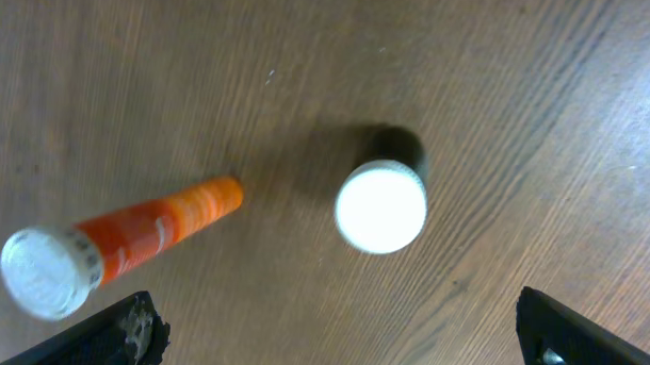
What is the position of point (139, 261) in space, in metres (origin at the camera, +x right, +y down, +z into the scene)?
(-0.083, 0.035, 0.153)

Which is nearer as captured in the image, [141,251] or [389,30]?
[141,251]

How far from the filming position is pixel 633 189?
0.635 ft

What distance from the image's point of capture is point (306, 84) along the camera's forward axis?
223 mm

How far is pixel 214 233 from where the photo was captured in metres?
0.261

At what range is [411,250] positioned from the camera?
229 millimetres

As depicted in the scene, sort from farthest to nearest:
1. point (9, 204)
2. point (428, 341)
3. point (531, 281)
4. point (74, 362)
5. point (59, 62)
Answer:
1. point (9, 204)
2. point (59, 62)
3. point (428, 341)
4. point (531, 281)
5. point (74, 362)

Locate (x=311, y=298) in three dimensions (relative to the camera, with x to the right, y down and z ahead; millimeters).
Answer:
(-10, 85, 253)

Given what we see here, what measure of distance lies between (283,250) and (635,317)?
8.79 inches

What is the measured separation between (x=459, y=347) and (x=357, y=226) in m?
0.173

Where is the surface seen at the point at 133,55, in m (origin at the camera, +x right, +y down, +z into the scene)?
(-0.138, -0.092, 0.248)

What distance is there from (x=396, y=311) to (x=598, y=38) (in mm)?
200

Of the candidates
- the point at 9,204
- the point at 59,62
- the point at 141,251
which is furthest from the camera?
the point at 9,204

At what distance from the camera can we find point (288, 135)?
0.232m

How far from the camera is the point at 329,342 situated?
257 millimetres

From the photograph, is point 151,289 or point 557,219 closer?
point 557,219

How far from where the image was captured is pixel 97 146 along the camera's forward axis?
27.1 centimetres

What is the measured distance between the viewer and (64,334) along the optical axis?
0.066m

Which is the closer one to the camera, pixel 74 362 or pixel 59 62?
pixel 74 362

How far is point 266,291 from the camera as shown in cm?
26.0

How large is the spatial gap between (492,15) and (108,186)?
29.7 centimetres

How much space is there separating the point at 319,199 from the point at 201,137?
3.76 inches

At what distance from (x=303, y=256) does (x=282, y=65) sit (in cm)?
13.2
